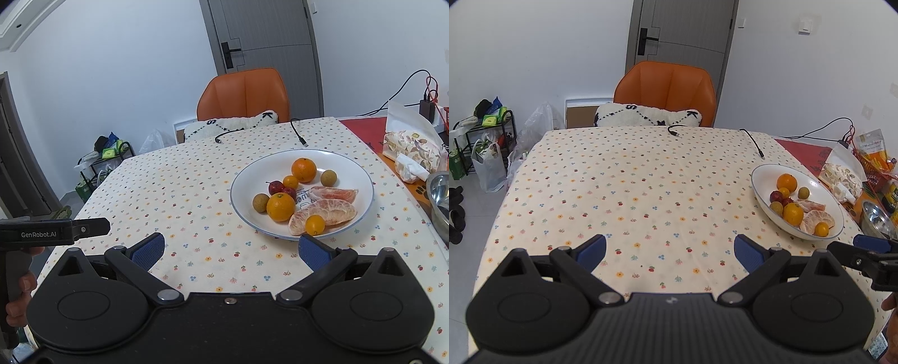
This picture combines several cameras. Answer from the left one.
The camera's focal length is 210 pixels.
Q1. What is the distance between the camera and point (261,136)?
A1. about 21.7in

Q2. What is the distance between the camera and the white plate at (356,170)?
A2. about 11.0in

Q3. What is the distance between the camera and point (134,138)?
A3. about 73.2in

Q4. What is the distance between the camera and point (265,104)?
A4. about 36.3in

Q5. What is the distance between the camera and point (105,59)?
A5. about 55.5in

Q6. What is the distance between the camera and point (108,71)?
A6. about 58.3in

